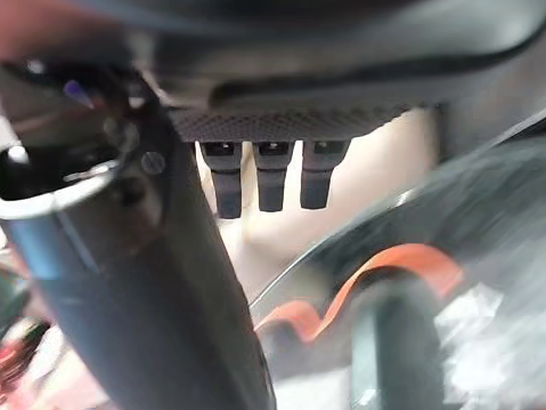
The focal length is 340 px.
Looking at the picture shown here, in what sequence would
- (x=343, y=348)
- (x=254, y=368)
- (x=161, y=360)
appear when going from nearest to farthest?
(x=161, y=360), (x=254, y=368), (x=343, y=348)

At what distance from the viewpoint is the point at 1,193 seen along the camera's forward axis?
51 millimetres

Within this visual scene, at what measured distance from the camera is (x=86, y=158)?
0.054 meters

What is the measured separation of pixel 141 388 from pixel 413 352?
8.65 inches

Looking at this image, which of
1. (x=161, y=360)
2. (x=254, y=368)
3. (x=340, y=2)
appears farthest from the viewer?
(x=254, y=368)

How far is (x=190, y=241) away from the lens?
62mm

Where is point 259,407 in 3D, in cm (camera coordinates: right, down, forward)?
(-0.4, 5.7, 9.3)

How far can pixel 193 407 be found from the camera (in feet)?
0.257

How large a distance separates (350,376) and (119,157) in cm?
27.9

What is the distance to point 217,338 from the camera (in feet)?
0.239

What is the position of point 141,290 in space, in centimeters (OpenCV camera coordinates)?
(-2.3, 1.5, 5.7)

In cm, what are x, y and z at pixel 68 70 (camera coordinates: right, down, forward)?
(-2.9, -1.9, 4.8)

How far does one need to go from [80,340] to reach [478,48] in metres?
0.081

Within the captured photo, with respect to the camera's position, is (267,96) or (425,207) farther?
(425,207)

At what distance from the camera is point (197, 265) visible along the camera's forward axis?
0.064m

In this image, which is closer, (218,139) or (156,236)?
(156,236)

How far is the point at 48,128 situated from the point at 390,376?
0.262 m

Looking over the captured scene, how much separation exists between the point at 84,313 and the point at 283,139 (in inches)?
2.22

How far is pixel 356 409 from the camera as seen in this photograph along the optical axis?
0.826 ft

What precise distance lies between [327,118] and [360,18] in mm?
27

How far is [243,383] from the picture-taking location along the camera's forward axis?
0.276ft

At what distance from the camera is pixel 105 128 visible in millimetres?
52

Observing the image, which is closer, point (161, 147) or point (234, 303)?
point (161, 147)
